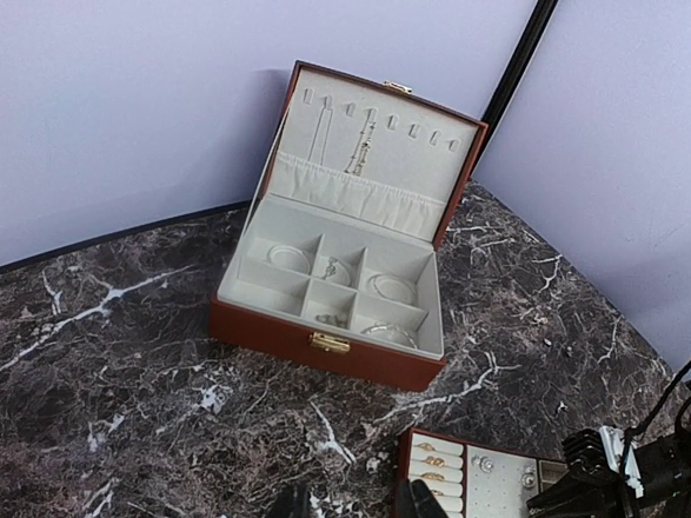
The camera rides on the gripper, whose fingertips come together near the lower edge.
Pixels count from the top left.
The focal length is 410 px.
After a 100 millimetres push forward along its pointing axis, is the end effector still shy of the red-brown jewelry box seen at (330, 287)? Return a boolean.
true

am I lined up on the red-brown jewelry box seen at (330, 287) to within 50 millimetres
Return a boolean.
false

